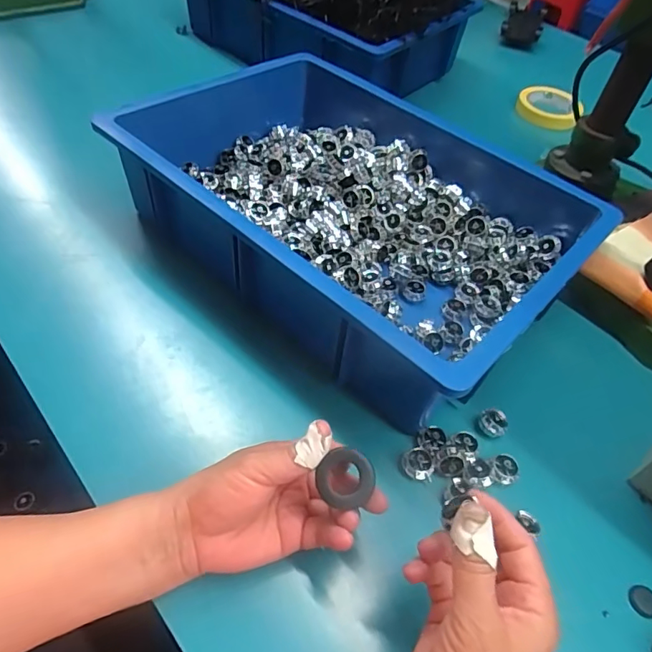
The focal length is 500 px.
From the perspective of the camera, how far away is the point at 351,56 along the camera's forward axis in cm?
74.4

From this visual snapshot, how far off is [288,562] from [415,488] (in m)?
0.114

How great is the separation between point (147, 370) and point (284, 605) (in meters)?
0.224

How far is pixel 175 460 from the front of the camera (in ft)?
1.292

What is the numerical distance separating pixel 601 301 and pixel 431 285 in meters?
0.182

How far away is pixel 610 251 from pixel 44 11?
3.744 feet

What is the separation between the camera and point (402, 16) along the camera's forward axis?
2.474 feet

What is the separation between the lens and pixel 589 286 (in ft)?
1.757

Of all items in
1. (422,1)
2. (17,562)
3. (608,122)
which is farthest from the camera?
(422,1)

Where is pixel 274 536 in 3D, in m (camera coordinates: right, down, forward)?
(-0.034, 0.138, 0.327)

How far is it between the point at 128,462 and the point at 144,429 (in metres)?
0.028

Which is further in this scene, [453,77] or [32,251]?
[32,251]

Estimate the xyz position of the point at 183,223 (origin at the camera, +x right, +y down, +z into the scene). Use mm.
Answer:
(-144, -104, 502)

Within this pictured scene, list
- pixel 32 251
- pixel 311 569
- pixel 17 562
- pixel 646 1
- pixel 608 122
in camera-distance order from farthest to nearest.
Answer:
pixel 32 251 → pixel 608 122 → pixel 646 1 → pixel 311 569 → pixel 17 562

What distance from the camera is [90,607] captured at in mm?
293

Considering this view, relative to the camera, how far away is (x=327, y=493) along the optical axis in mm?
317

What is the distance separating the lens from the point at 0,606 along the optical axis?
0.273m

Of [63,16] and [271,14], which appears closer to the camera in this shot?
[271,14]

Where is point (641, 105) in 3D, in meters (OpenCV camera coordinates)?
(0.635, -0.444, 1.001)

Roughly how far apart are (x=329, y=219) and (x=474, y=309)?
18.3 centimetres

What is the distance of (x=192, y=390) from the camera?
432 millimetres

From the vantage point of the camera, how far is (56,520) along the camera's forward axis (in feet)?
1.017

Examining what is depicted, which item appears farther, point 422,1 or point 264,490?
point 422,1
